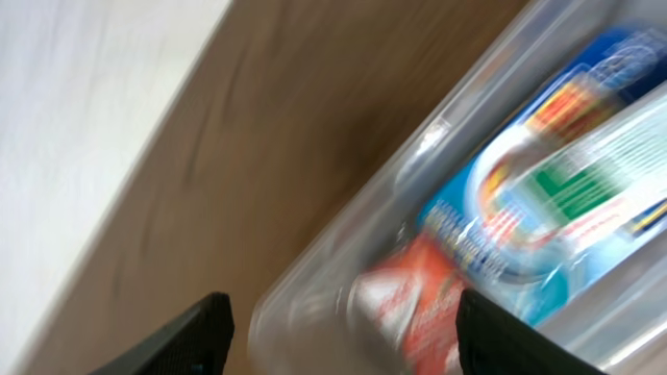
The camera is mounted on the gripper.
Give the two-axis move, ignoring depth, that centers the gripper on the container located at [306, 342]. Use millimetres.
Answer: left 26, then down 191
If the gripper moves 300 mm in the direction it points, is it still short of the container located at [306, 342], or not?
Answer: nope
